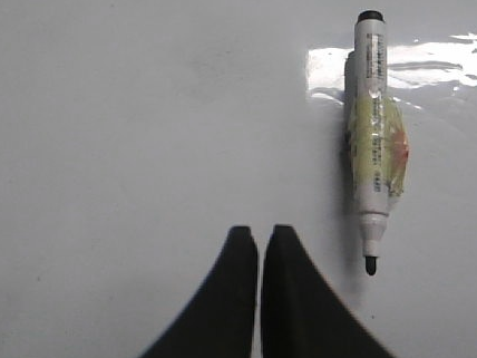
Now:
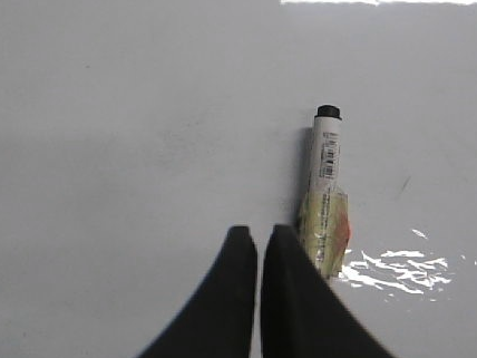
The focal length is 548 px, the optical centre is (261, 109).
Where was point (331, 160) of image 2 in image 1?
[378, 60]
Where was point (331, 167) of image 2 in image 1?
[379, 68]
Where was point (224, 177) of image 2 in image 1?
[260, 104]
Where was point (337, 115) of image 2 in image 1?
[380, 18]
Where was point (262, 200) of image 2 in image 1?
[304, 124]
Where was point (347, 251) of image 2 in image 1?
[406, 174]
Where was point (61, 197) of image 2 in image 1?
[83, 132]
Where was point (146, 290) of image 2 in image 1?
[178, 226]
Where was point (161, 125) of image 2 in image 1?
[189, 55]
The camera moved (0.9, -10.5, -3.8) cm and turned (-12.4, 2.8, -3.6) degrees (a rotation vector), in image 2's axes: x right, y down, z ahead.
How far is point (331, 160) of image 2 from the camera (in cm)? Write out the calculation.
Match in image 1: (378, 60)
Lens distortion: small
With the camera's turn undone = (378, 60) rotated by (12.4, -2.8, 3.6) degrees = (361, -56)
Parallax in y = -56 − 160 = -216 px
Pixels from centre = -56 − 109 = -165 px
Depth = (focal length × move down − pixels from centre × move ahead) ÷ parallax = (548 × (-10.5) − (-165) × (-3.8)) ÷ (-216) = (-5754 − 627) ÷ (-216) = -6381 ÷ (-216) = 29.5 cm
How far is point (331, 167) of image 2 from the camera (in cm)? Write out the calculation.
Match in image 1: (379, 68)
Lens distortion: small
With the camera's turn undone = (379, 68) rotated by (12.4, -2.8, 3.6) degrees = (361, -47)
Parallax in y = -47 − 167 = -214 px
Pixels from centre = -47 − 109 = -156 px
Depth = (focal length × move down − pixels from centre × move ahead) ÷ parallax = (548 × (-10.5) − (-156) × (-3.8)) ÷ (-214) = (-5754 − 592.8) ÷ (-214) = -6346.8 ÷ (-214) = 29.7 cm
